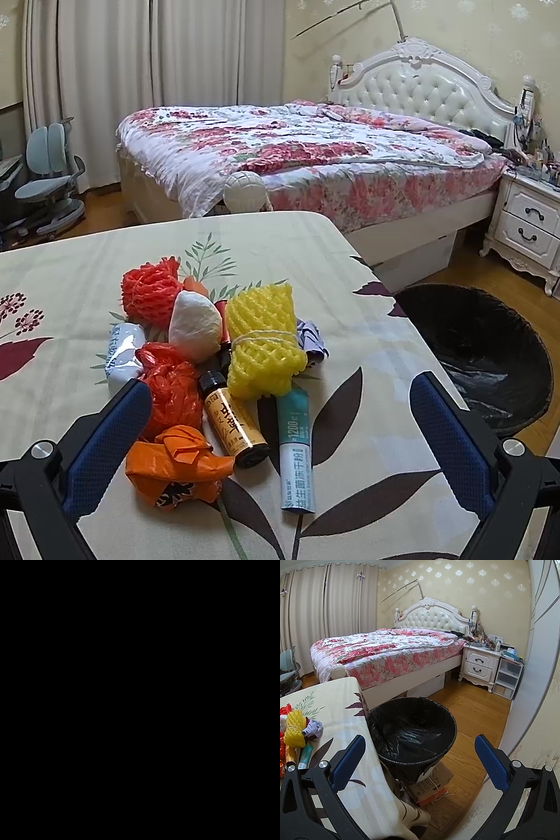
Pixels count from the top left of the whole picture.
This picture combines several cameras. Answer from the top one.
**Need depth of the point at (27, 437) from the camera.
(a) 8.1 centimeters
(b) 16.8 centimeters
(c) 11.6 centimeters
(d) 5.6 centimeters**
b

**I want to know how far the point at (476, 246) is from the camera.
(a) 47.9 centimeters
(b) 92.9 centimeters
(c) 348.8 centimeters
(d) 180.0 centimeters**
d

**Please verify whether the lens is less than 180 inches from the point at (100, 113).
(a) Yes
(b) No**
a

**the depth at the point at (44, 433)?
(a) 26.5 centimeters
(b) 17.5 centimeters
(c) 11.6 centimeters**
b

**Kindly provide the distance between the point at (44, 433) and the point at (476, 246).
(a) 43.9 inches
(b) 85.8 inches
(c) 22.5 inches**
b

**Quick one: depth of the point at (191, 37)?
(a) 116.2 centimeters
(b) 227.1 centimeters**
b

